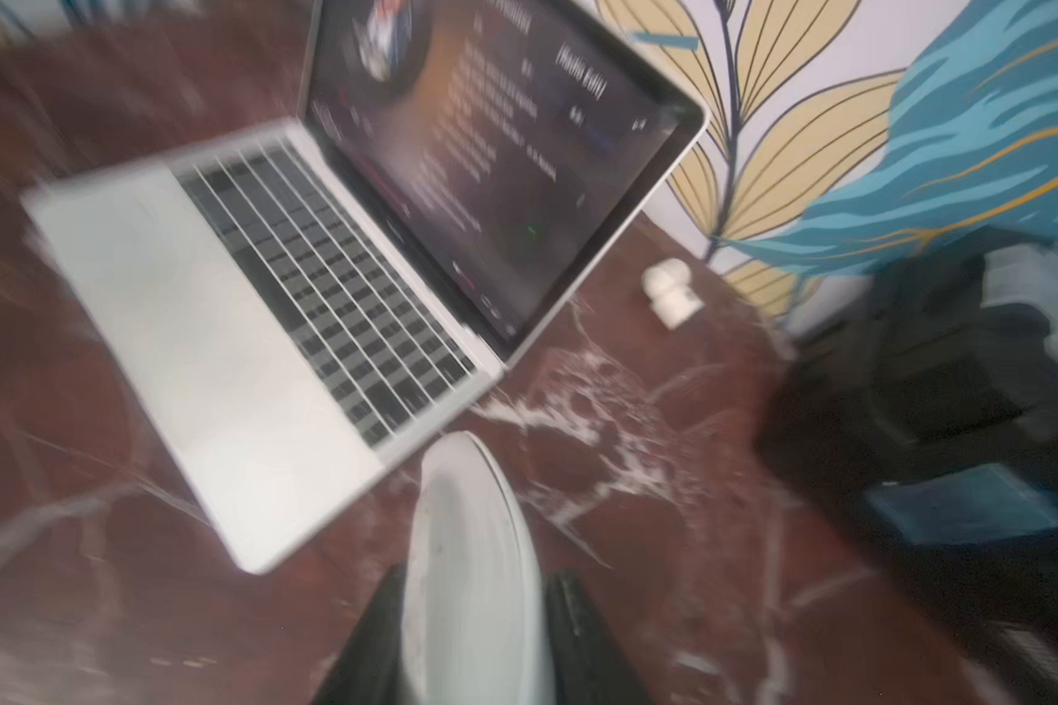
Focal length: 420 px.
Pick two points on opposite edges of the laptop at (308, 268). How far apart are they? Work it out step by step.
Actual size ≈ 35.2 cm
Opposite edges: (135, 390), (629, 45)
Size in the image = √((629 − 135)² + (390 − 45)²) = 603 px
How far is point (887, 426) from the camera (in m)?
0.272
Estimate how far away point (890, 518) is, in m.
0.293
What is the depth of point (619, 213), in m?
0.246
